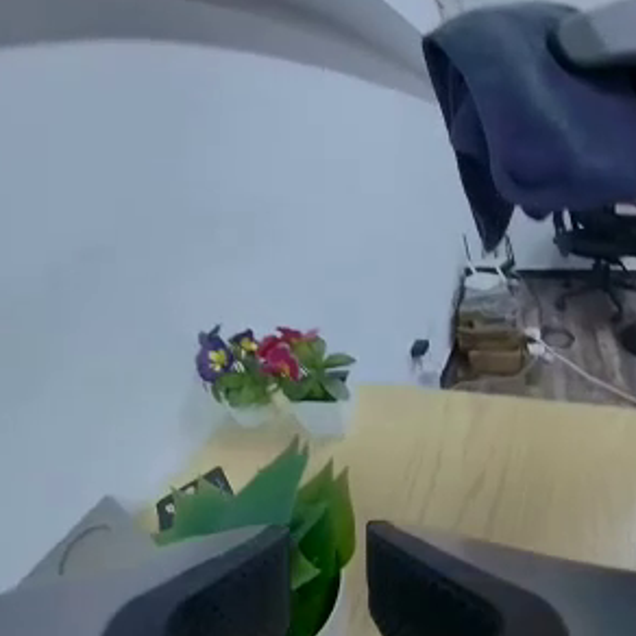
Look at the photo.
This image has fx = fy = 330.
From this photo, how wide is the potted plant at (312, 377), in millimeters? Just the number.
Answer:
92
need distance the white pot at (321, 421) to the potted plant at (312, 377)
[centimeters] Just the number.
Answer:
6.5
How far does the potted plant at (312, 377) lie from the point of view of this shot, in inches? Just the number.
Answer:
15.2
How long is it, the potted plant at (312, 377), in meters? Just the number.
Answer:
0.141
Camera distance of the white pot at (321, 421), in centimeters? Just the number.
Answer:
41.6
